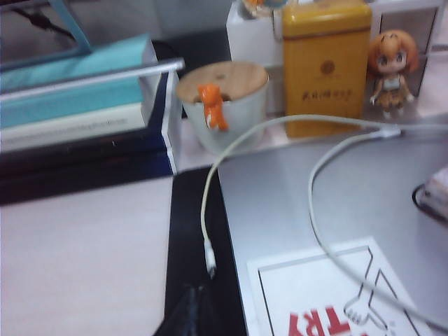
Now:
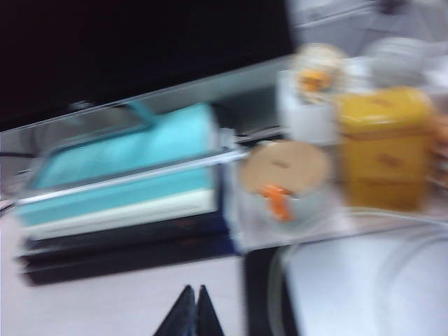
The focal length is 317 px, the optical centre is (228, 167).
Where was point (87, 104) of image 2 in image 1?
out of view
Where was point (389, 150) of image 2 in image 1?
[330, 54]
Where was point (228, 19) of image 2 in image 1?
out of view
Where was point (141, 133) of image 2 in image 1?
[72, 58]
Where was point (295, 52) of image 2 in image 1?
out of view
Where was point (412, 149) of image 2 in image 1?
[353, 52]
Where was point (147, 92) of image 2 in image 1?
out of view
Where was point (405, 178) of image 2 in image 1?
[346, 89]
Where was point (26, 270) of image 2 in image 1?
out of view
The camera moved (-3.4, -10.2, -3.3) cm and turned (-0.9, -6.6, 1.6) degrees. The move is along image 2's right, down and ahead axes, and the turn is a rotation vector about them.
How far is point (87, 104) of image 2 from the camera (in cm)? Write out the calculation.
Match in image 1: out of view, so can't triangulate
Depth by eye ~ 41.9 cm
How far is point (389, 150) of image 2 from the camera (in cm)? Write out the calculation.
Match in image 1: (330, 54)
Lens distortion: small
Corrected for the turn = (330, 54) rotated by (0.9, 6.6, -1.6) degrees = (369, 40)
Disparity in y = 40 - 150 = -110 px
Pixels from centre = 40 - 167 = -127 px
Depth = (focal length * move down - pixels from centre * move ahead) / disparity = (317 * (-10.2) - (-127) * (-3.3)) / (-110) = (-3233.4 - 419.1) / (-110) = -3652.5 / (-110) = 33.2 cm
